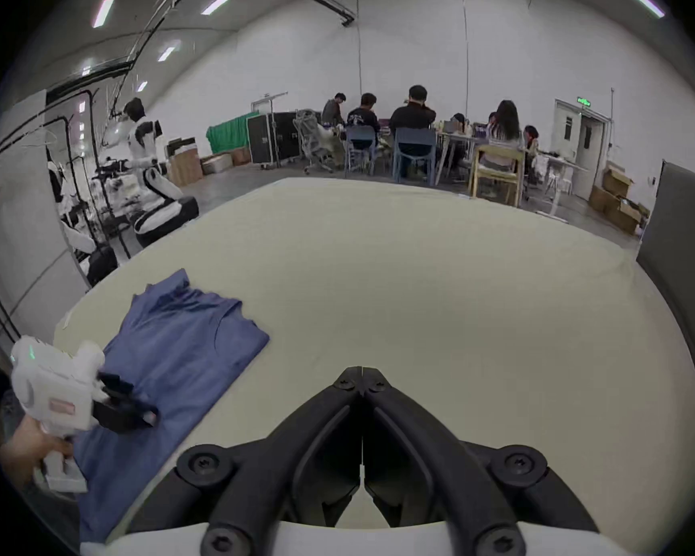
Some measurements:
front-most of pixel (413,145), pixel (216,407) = pixel (216,407)
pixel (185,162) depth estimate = 4.761 metres
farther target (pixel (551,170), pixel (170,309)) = pixel (551,170)
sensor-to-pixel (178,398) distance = 0.246 metres
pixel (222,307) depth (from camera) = 0.400 metres
